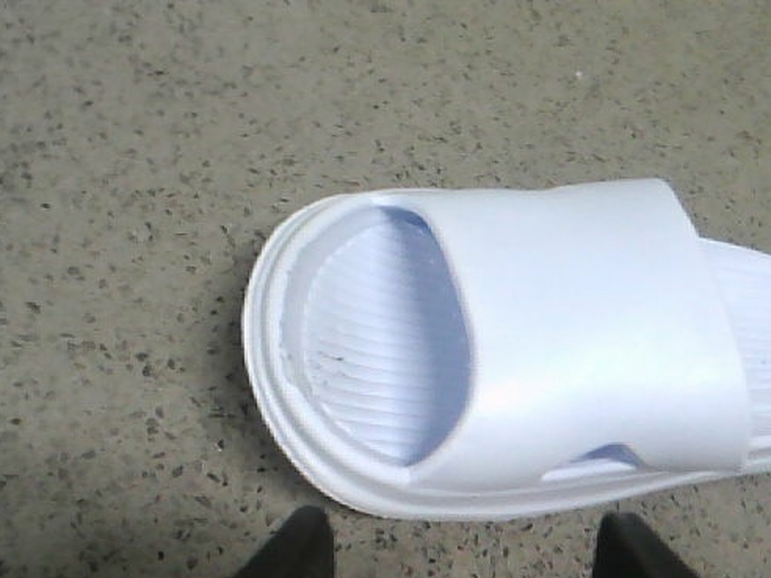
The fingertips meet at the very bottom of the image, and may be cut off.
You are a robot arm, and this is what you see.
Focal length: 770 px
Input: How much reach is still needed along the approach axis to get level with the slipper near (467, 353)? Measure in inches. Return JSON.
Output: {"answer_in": 3.2}
